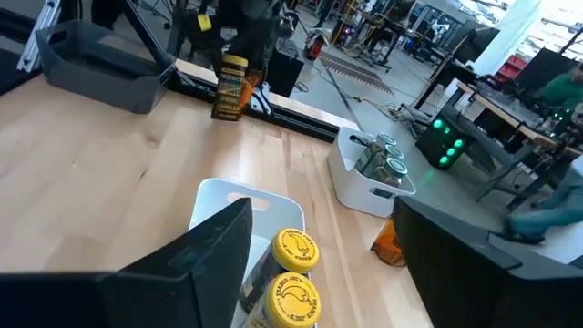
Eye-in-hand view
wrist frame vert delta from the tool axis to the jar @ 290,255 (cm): down by 13
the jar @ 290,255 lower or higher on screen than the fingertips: lower
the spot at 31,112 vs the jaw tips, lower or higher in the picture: higher
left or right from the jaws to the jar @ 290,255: left
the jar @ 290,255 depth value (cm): 28
